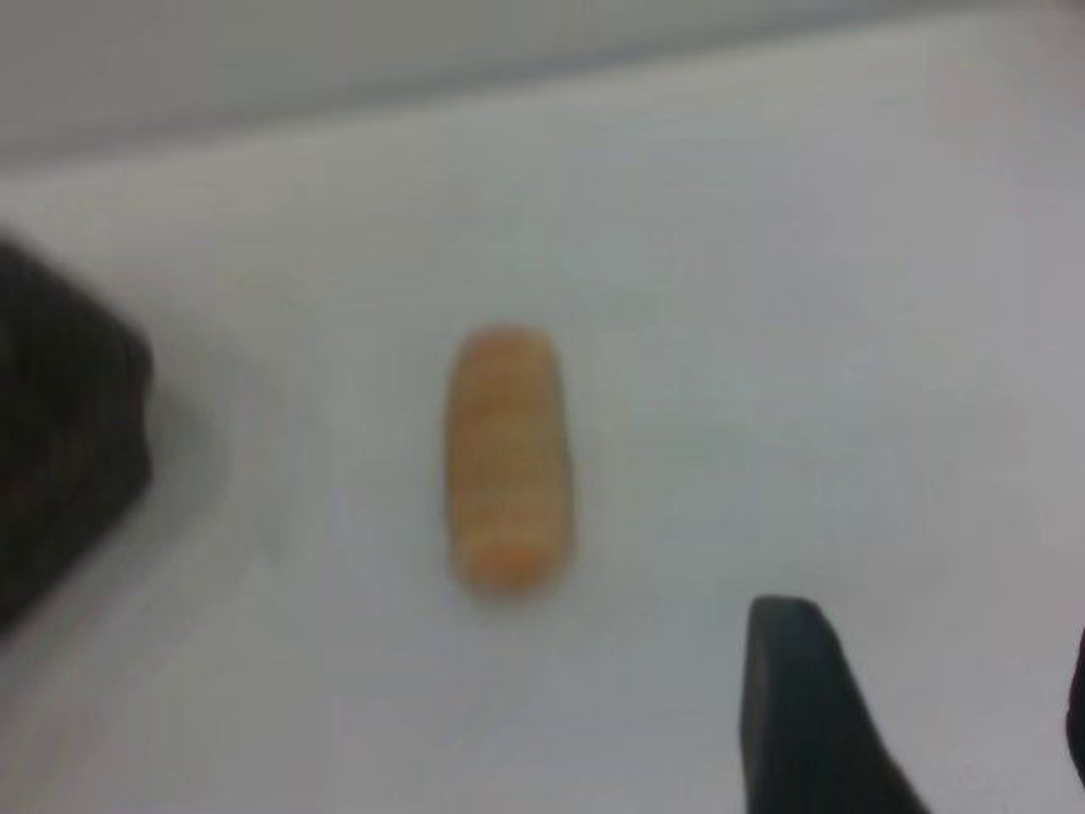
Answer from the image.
Measuring x from the photo's centre, increasing to the left, is the basket at (60, 441)'s horizontal error positive or negative? positive
If the basket at (60, 441) were slid sideways to the nearer side edge of the photo, which edge would it reach, right or left? left
